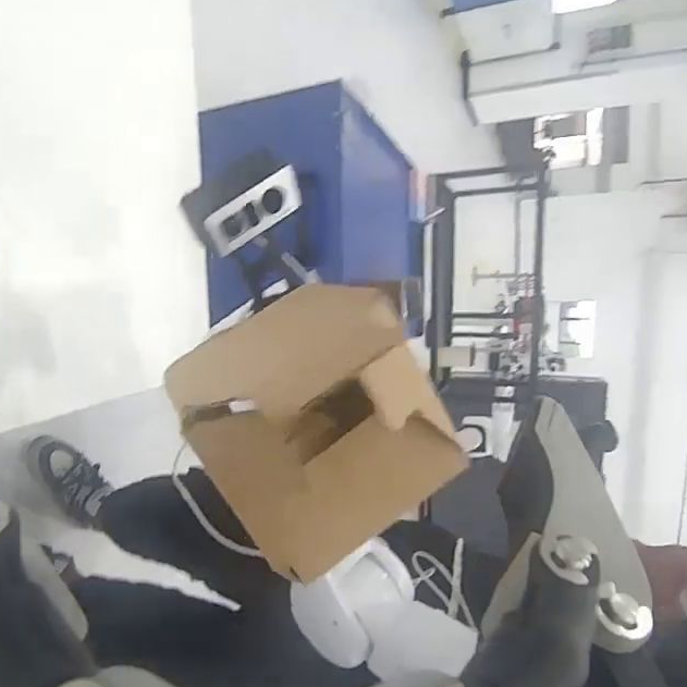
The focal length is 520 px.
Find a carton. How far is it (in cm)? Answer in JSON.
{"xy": [277, 397], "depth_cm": 16.1}
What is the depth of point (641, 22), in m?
4.596
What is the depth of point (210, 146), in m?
0.851
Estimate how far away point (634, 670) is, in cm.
7.4
